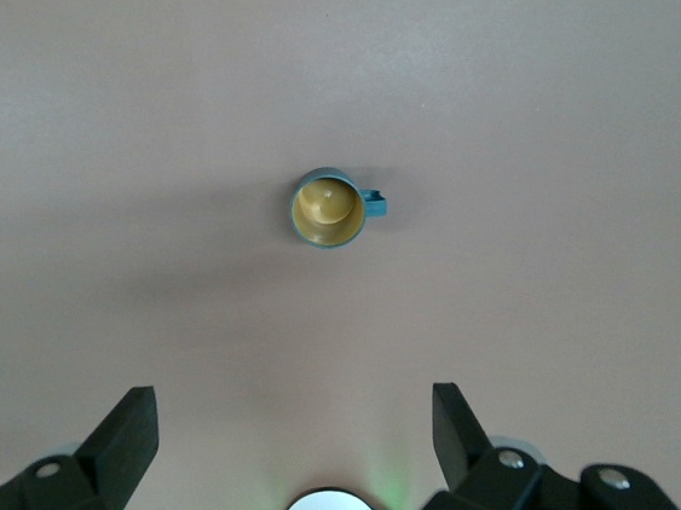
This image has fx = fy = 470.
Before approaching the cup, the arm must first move 19 millimeters right and 28 millimeters up.
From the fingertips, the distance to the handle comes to 367 millimeters.
